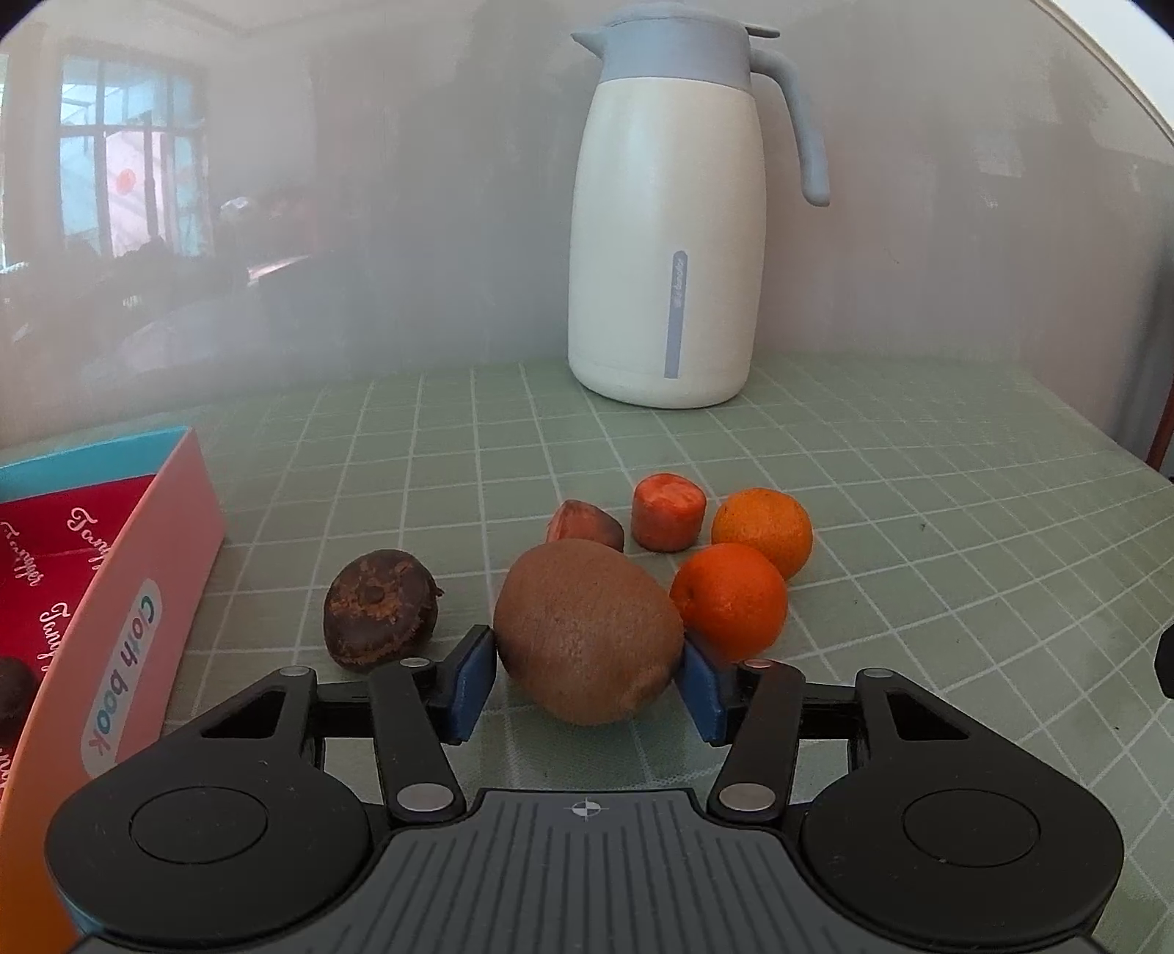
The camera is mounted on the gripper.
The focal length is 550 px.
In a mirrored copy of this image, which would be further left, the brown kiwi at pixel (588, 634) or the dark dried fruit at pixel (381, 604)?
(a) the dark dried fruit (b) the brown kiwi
b

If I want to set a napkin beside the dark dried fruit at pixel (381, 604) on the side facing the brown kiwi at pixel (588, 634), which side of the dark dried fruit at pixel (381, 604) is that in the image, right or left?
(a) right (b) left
a

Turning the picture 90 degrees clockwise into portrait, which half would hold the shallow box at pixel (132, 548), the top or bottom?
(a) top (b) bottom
a

